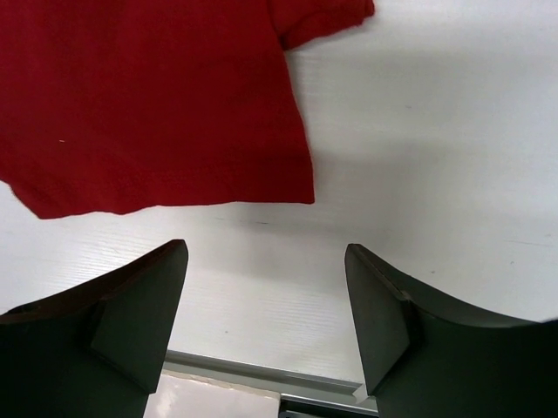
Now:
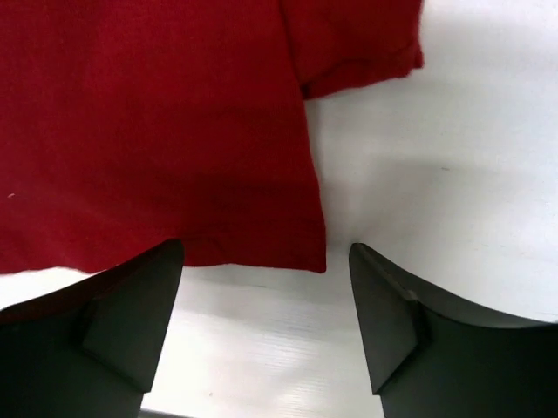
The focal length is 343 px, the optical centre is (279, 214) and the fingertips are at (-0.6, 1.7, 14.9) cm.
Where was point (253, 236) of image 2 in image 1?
[254, 174]
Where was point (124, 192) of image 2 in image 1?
[147, 137]
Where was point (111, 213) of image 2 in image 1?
[137, 156]
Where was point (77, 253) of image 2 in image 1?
[111, 196]
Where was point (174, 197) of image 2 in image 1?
[187, 140]
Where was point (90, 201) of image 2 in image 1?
[120, 145]
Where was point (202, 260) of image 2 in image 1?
[214, 199]
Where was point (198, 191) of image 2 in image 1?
[206, 134]
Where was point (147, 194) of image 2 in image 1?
[165, 138]
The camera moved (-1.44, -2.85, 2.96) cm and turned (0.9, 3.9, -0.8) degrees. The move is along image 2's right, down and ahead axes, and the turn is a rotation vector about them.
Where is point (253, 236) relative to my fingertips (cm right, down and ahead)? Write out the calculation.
Same point in image 1: (254, 174)
Lens distortion: small
Corrected for the turn = (254, 174) rotated by (-0.9, -3.9, 0.8) degrees = (231, 179)
Disparity in y = 179 - 236 = -57 px
Pixels from centre = 179 - 214 = -35 px
Depth = (focal length · move down - pixels from centre · move ahead) / disparity = (343 · (-2.85) - (-35) · 2.96) / (-57) = (-977.55 - (-103.6)) / (-57) = -873.95 / (-57) = 15.3 cm
Right of the camera = (x - centre x) · depth / focal length = (253 - 279) · 15.3 / 343 = -1.2 cm
Down from the camera = (y - centre y) · depth / focal length = (236 - 214) · 15.3 / 343 = 1.0 cm
From the fingertips = (right, down, depth) - fingertips = (-1.2, 1.0, 15.3) - (-0.6, 1.7, 14.9) = (-0.6, -0.7, 0.4) cm
Would the fingertips close on that exact spot? maybe
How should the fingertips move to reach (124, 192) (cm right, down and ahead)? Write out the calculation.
Same point in image 1: (147, 137)
Lens distortion: small
Corrected for the turn = (147, 137) rotated by (-0.9, -3.9, 0.8) degrees = (121, 138)
Disparity in y = 138 - 192 = -54 px
Pixels from centre = 138 - 214 = -76 px
Depth = (focal length · move down - pixels from centre · move ahead) / disparity = (343 · (-2.85) - (-76) · 2.96) / (-54) = (-977.55 - (-224.96)) / (-54) = -752.59 / (-54) = 13.9 cm
Right of the camera = (x - centre x) · depth / focal length = (124 - 279) · 13.9 / 343 = -6.3 cm
Down from the camera = (y - centre y) · depth / focal length = (192 - 214) · 13.9 / 343 = -0.9 cm
From the fingertips = (right, down, depth) - fingertips = (-6.3, -0.9, 13.9) - (-0.6, 1.7, 14.9) = (-5.7, -2.6, -1.0) cm
Would the fingertips close on that exact spot? no
